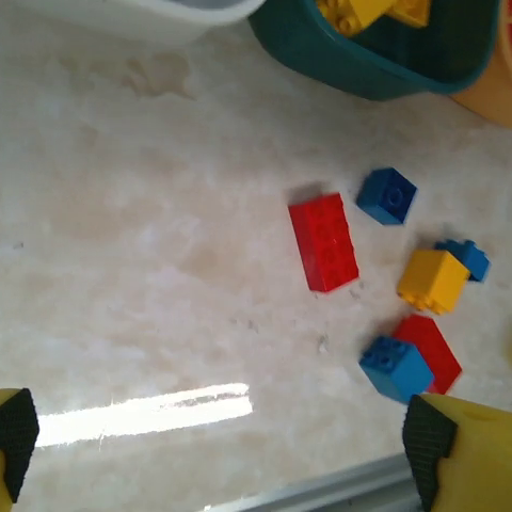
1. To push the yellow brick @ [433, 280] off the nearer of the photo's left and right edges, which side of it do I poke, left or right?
left
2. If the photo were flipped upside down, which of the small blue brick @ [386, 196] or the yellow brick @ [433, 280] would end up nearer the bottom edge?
the small blue brick
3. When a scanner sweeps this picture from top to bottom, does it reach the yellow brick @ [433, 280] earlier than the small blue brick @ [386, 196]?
no
